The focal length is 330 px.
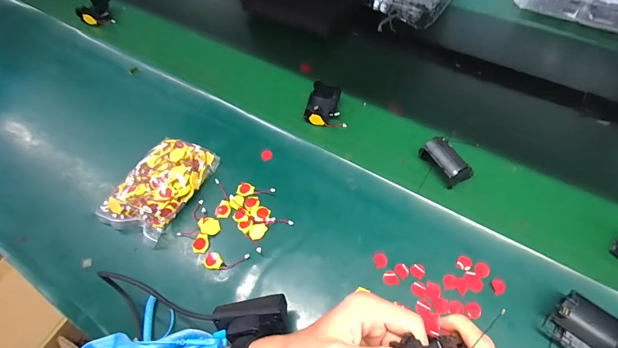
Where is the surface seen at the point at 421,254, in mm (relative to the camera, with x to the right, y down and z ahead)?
(137, 98, 392)

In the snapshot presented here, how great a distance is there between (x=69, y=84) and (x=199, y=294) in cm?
48.3

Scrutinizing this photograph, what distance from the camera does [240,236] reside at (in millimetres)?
424

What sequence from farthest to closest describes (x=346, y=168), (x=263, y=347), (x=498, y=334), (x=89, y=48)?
(x=89, y=48) → (x=346, y=168) → (x=498, y=334) → (x=263, y=347)

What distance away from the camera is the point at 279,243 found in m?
0.417

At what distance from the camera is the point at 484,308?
1.159 feet

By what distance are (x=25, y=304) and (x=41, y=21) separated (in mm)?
609

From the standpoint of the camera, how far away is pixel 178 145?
47.7 centimetres

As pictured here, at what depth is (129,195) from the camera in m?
0.434

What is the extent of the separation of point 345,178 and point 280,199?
0.093 m

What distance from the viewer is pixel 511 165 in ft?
1.491

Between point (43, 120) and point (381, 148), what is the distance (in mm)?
550

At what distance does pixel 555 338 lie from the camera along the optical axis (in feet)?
1.070

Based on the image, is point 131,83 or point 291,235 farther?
point 131,83

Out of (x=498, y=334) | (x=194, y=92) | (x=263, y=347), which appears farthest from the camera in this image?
(x=194, y=92)

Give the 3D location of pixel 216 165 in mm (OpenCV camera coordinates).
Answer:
(-133, -12, 487)

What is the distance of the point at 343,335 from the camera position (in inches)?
9.79

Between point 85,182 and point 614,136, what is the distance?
2.880 ft

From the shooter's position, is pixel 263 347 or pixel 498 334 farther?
pixel 498 334

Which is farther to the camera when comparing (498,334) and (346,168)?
(346,168)

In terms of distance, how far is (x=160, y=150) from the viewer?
47.9cm

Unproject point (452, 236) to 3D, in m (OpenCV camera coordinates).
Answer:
(0.178, 0.078, 0.400)
